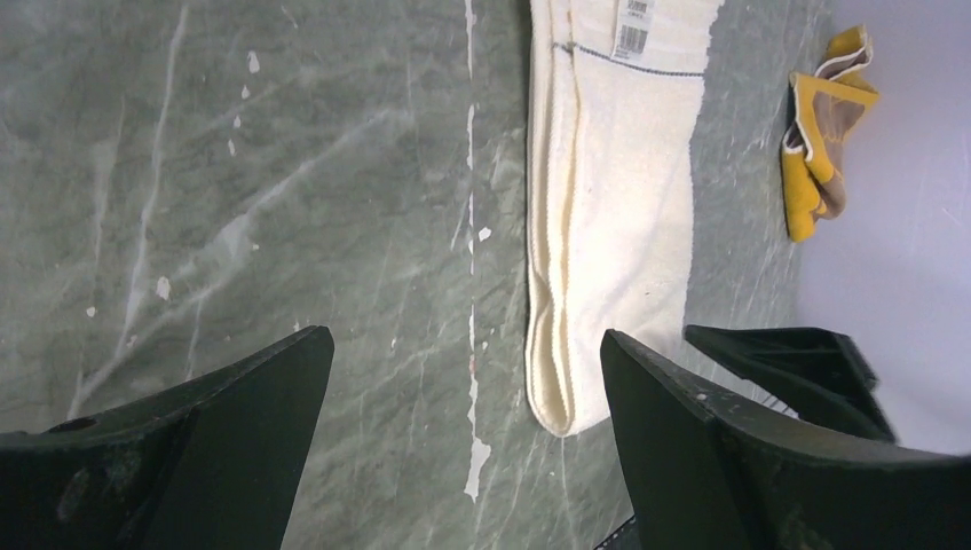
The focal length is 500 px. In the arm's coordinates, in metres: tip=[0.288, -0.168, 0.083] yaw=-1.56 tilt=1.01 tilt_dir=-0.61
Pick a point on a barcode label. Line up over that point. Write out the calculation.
Barcode label: pixel (632, 40)
Spot straight below the gripper: (340, 301)
Offset right in the picture ~ 0.175 m
Offset up in the picture ~ 0.140 m
Picture right, in the arm's axes = (cos(yaw), sin(yaw)) = (cos(-1.56), sin(-1.56)) = (0.011, -1.000)
Picture up, in the arm's axes = (-sin(yaw), cos(yaw)) = (1.000, 0.011)
Move = offset right * picture right + offset up * picture up = 0.175 * (0.011, -1.000) + 0.140 * (1.000, 0.011) = (0.142, -0.173) m
Target = tip + move = (0.288, -0.168) + (0.142, -0.173) = (0.430, -0.341) m
Distance to move = sqrt(0.142**2 + (-0.173)**2) = 0.224 m
Already lined up (within 0.02 m)? 0.224 >= 0.02, so no
